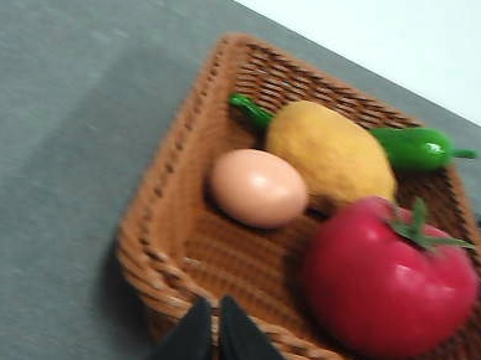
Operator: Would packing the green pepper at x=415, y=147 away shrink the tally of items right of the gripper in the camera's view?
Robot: yes
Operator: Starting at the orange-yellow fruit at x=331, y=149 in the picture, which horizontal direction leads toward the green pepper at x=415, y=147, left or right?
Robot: right
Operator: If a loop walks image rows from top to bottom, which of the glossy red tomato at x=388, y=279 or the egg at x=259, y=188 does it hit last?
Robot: the glossy red tomato
